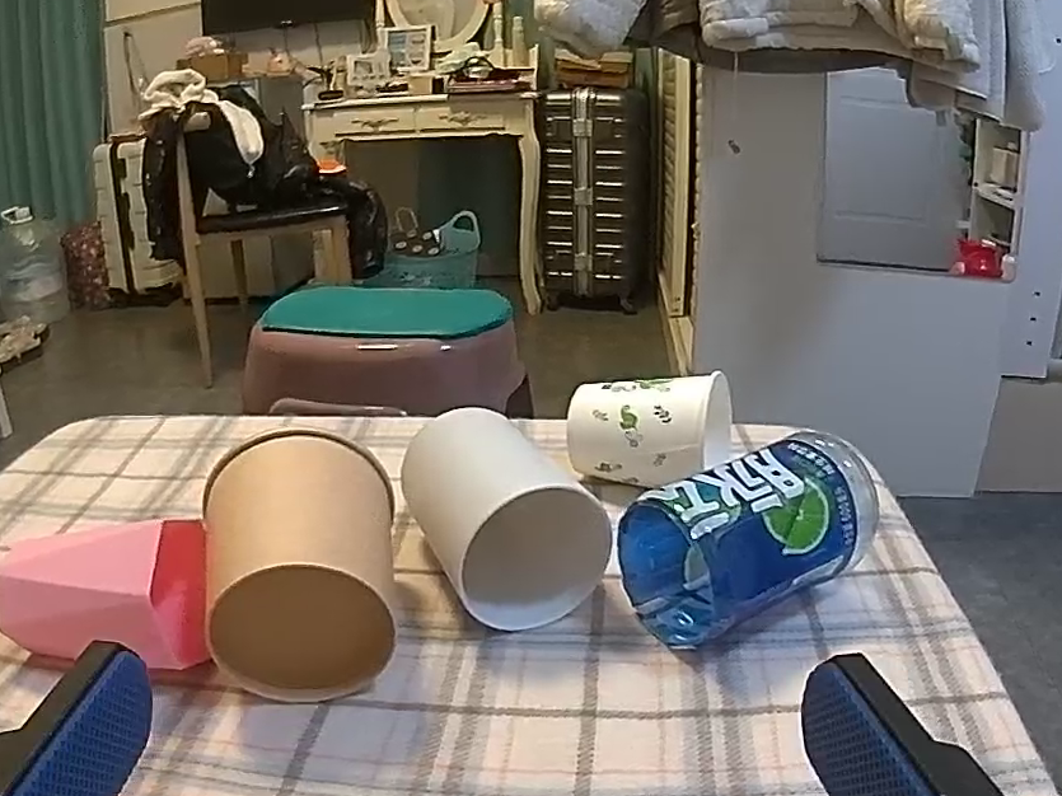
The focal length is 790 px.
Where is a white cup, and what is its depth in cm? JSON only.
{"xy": [519, 538], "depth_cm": 32.1}
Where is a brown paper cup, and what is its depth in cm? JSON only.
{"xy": [300, 510], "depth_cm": 29.2}
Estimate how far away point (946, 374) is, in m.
1.252
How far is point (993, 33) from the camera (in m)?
0.932
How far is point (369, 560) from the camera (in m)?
0.289
